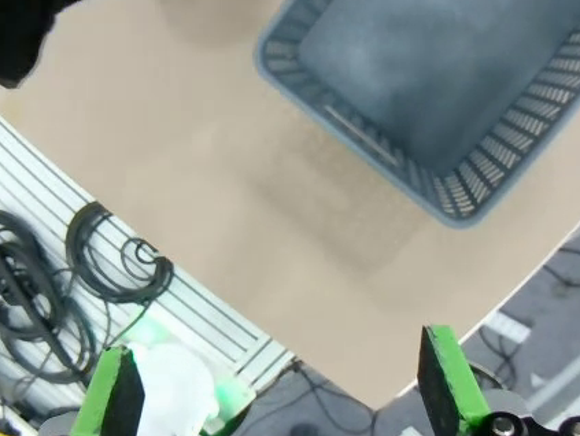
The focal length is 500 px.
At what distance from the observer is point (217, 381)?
784 mm

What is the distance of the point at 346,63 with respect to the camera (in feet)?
1.54

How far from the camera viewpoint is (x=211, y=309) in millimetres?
750

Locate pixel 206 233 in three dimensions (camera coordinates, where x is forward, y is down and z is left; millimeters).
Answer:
(554, 18, 94)

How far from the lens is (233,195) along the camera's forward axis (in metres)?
0.54

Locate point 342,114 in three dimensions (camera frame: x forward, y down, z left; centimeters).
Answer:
(43.8, -9.2, -4.6)

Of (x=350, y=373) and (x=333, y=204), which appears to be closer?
(x=333, y=204)

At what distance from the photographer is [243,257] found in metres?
0.56

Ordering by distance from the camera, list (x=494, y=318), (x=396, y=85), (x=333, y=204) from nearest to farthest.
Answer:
(x=396, y=85) → (x=333, y=204) → (x=494, y=318)

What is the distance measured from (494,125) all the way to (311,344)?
1.055 feet

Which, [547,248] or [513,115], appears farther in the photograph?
[547,248]

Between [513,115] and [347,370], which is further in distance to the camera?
[347,370]

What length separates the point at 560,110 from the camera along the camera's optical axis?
1.143ft

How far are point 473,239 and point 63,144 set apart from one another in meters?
0.48

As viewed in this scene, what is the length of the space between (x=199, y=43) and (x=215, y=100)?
0.06 m

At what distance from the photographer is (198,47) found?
1.610 feet

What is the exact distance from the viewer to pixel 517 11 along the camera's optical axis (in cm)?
42.5

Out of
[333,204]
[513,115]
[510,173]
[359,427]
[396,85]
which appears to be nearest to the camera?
[510,173]

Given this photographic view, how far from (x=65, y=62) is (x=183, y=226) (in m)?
0.24

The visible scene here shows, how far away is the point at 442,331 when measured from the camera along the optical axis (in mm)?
124

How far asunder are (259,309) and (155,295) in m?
0.25

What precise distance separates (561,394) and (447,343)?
1.76 metres

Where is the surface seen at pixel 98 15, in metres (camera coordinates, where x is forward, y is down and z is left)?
(0.495, -0.224, 0.214)
